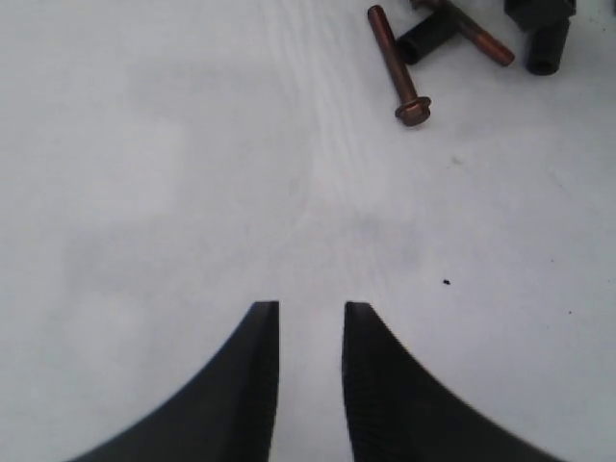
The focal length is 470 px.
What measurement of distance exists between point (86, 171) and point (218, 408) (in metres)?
0.200

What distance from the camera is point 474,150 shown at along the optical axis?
0.940 feet

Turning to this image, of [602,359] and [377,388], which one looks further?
[602,359]

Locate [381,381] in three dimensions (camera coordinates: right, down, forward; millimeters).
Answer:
(12, 29, 81)

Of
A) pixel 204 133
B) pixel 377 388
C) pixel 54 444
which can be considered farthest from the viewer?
pixel 204 133

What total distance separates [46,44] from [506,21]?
0.277m

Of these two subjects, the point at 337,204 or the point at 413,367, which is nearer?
the point at 413,367

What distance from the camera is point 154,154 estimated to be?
248 millimetres

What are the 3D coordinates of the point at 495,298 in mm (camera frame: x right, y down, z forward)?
(103, 49, 264)

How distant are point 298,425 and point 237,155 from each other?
0.140 m

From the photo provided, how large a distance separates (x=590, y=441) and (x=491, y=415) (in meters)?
0.058

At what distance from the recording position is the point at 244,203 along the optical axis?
0.824 ft

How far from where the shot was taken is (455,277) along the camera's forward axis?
0.863 feet

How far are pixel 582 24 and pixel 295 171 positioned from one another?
0.231 meters

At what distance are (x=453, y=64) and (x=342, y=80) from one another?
0.075 metres

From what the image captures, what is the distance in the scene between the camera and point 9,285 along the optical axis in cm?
22.0

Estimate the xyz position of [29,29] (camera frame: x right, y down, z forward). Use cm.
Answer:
(-14.7, -9.5, 25.2)

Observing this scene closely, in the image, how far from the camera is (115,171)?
0.242m

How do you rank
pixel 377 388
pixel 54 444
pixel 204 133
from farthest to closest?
pixel 204 133, pixel 54 444, pixel 377 388

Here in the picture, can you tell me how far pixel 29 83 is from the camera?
0.245 meters

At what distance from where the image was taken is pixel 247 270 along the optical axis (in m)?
0.242

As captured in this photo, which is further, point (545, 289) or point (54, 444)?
point (545, 289)

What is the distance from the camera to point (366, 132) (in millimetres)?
275
